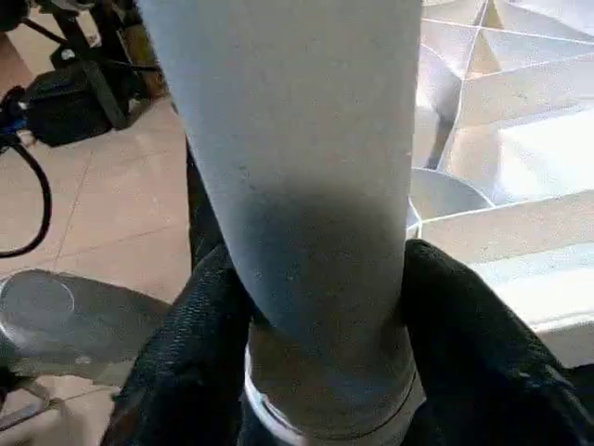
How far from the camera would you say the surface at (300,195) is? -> 66 mm
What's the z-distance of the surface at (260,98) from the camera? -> 57 mm
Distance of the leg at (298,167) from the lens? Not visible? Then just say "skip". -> 64 mm
